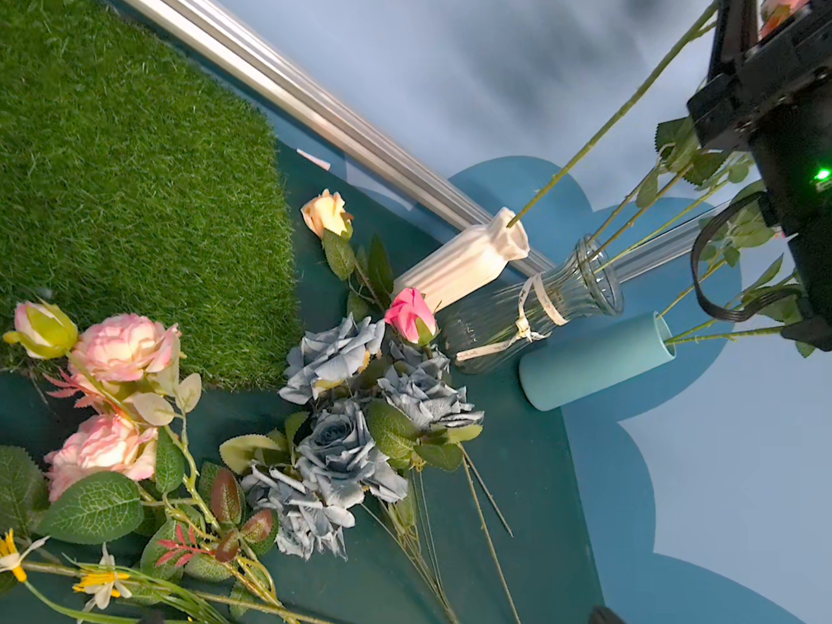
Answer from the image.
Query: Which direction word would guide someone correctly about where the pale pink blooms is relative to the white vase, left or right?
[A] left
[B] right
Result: A
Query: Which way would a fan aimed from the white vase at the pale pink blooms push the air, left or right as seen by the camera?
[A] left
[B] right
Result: A
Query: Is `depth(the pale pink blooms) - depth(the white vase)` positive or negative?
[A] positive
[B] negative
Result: B
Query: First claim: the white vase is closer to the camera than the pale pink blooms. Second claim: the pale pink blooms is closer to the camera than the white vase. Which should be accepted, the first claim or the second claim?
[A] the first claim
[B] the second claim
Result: B
